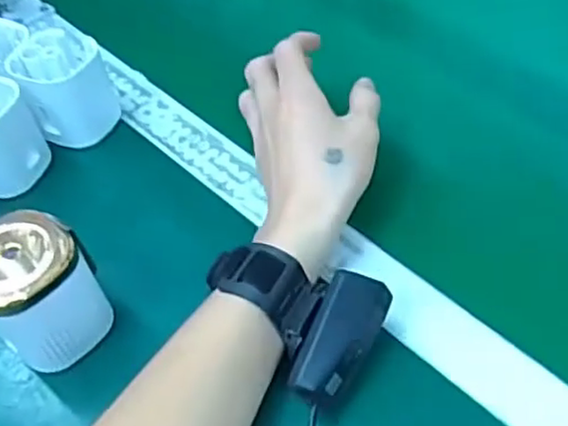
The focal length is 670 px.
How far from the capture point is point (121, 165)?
0.497 m

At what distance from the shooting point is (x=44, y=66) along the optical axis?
18.86 inches

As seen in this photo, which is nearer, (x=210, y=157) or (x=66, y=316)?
(x=66, y=316)

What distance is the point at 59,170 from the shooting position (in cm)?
49.9

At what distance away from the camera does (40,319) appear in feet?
1.281

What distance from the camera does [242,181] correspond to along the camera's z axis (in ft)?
1.559

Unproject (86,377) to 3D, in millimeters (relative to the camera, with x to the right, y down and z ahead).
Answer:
(-112, 94, 400)

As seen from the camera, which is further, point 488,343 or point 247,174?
point 247,174

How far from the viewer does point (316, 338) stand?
345mm

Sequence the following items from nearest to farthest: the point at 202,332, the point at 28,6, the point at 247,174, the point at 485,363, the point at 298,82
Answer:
the point at 202,332
the point at 485,363
the point at 298,82
the point at 247,174
the point at 28,6

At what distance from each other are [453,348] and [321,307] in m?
0.086

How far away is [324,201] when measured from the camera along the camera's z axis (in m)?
0.385

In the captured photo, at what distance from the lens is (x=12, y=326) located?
1.263ft

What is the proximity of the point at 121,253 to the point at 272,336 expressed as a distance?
5.45 inches

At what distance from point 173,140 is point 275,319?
20.2 centimetres

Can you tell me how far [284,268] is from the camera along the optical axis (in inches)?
14.10

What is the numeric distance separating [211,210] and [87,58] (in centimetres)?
13.8

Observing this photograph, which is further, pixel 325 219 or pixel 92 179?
pixel 92 179

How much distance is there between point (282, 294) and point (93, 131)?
0.232 m

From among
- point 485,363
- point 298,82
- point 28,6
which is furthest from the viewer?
point 28,6

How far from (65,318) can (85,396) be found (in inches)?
1.84

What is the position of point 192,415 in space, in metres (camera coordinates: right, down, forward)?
(-0.041, 0.092, 0.310)

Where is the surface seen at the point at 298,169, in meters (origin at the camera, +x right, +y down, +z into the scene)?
(0.009, -0.026, 0.399)
